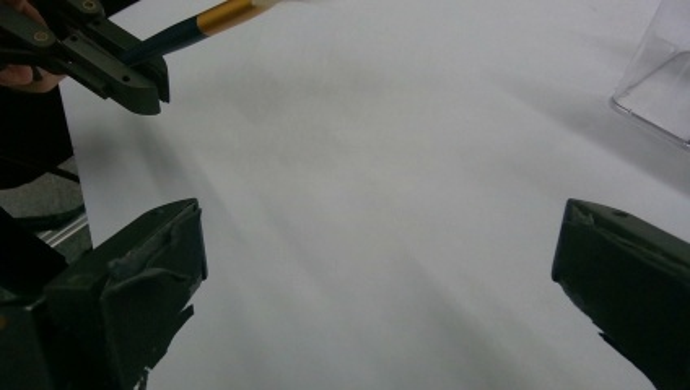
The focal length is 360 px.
1. What's the camera depth reading for the spot at (511,164), in cm? Format: JSON
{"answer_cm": 19.1}
2. what is distance of the brush near (202,20) to the camera
Measure in cm. Format: JSON
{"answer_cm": 12.5}
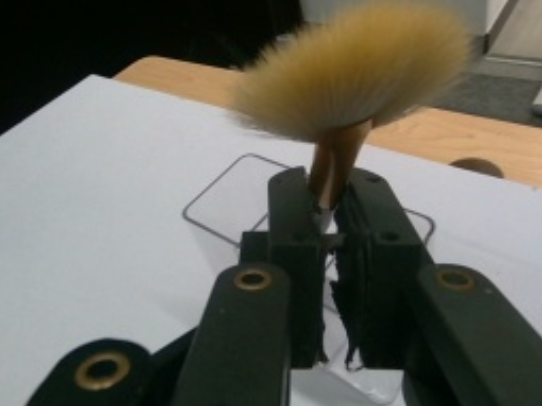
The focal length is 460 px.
3. What's the camera depth reading for the spot at (196,107), in cm? Format: JSON
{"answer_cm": 54.3}
4. what is distance of the spot at (438,143) to the camera
Measure in cm. Format: JSON
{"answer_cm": 43.7}
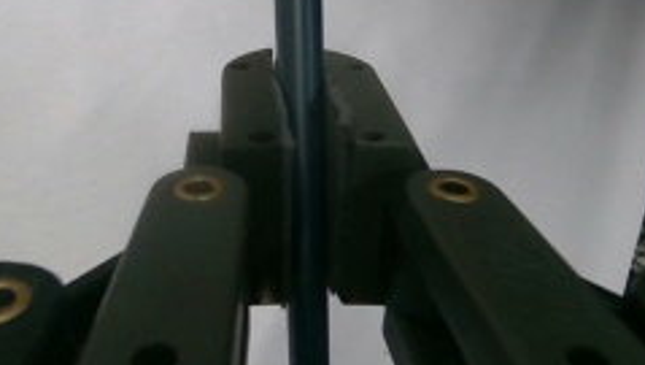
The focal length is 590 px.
5. What's the camera depth reading for the blue-black handle near (300,36), in cm? Format: JSON
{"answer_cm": 9.5}
6. what is distance of the spot at (500,60) to the camera
Measure in cm. Format: JSON
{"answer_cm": 23.2}
